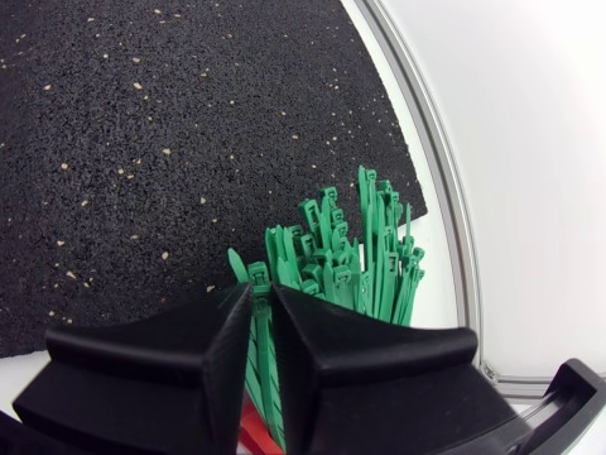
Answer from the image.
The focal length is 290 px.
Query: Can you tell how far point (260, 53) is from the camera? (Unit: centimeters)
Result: 24.2 centimeters
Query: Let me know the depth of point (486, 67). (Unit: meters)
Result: 0.341 meters
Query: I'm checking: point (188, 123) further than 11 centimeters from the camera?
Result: Yes
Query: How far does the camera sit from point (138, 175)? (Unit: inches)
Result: 6.5 inches
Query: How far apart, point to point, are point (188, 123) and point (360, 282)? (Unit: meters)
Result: 0.161 meters
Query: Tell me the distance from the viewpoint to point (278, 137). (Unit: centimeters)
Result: 23.8 centimeters
